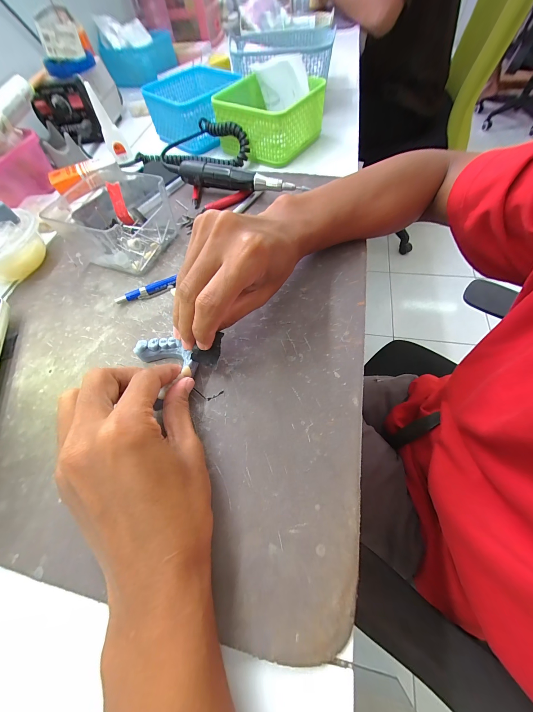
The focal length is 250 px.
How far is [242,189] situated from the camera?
1.079ft

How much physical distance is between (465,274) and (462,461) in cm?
124.5

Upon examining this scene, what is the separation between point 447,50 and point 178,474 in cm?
141.4

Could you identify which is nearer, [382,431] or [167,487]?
[167,487]

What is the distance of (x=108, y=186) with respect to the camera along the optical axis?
0.286 m

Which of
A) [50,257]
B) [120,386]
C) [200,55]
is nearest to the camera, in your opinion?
[120,386]

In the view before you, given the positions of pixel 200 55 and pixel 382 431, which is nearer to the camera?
pixel 382 431

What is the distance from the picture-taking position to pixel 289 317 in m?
0.244

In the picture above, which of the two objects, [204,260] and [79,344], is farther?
[79,344]

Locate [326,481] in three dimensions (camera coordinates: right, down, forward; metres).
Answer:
(0.042, 0.088, 0.175)

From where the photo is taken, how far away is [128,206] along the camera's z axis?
1.015 feet

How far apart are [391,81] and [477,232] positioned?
93.5cm

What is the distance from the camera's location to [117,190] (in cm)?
28.4

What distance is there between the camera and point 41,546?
0.167 metres

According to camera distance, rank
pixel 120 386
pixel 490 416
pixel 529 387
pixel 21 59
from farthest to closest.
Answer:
pixel 21 59 > pixel 490 416 > pixel 529 387 > pixel 120 386

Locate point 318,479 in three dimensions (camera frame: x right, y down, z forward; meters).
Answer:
(0.037, 0.087, 0.176)

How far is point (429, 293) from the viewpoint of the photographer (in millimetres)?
1193

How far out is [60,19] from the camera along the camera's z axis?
1.194 feet

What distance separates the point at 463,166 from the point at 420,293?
3.534 feet

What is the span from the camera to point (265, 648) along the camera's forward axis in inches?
5.38

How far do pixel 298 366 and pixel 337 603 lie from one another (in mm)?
153

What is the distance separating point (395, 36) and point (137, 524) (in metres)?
1.195

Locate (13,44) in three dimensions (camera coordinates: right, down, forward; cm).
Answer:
(-41.2, -50.6, 40.7)
